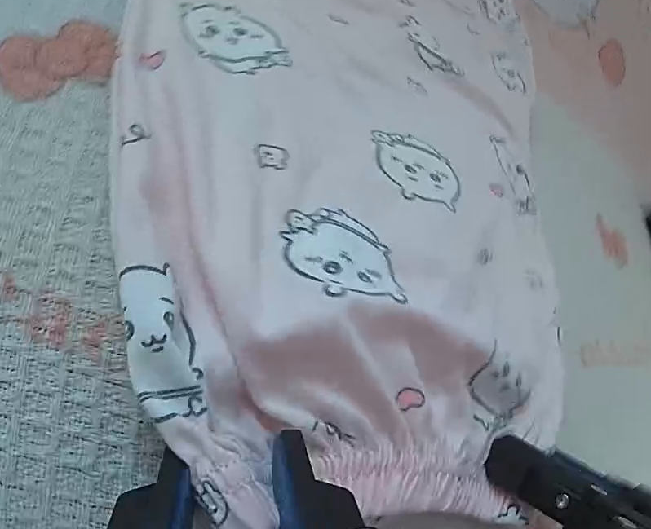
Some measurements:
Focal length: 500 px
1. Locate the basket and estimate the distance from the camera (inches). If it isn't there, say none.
none
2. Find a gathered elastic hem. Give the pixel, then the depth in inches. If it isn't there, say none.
(405,473), 5.0 inches
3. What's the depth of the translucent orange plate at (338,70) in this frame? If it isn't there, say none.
none
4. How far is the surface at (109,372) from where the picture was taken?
Around 4.8 inches.
